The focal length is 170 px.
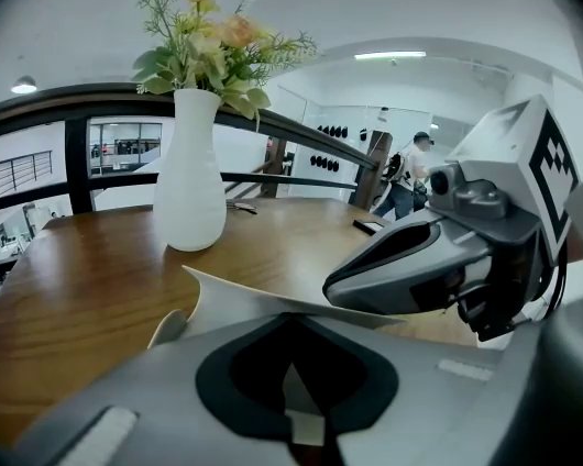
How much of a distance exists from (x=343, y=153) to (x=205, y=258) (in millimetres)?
900

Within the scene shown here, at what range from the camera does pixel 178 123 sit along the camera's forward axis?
0.15 m

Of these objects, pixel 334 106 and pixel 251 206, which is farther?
pixel 334 106

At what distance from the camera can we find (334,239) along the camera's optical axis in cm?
34.9

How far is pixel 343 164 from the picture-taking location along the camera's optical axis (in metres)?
3.41

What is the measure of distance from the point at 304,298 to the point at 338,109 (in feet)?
14.07

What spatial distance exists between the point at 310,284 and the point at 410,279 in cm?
14.2

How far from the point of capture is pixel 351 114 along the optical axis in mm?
3034

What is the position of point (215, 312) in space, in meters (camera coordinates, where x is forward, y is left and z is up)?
(0.131, 0.068, -0.071)

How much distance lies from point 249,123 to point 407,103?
11.540ft

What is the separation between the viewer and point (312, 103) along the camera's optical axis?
329.0 centimetres

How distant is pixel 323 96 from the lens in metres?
3.27

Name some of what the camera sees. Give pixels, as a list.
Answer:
- case (228, 292)

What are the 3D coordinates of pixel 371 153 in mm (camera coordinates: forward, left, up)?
(1214, -652, 655)

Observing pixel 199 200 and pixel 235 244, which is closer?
pixel 199 200

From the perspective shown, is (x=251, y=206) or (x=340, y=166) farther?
(x=340, y=166)

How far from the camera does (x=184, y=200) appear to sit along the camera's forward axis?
0.567 ft

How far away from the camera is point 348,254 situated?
295 millimetres
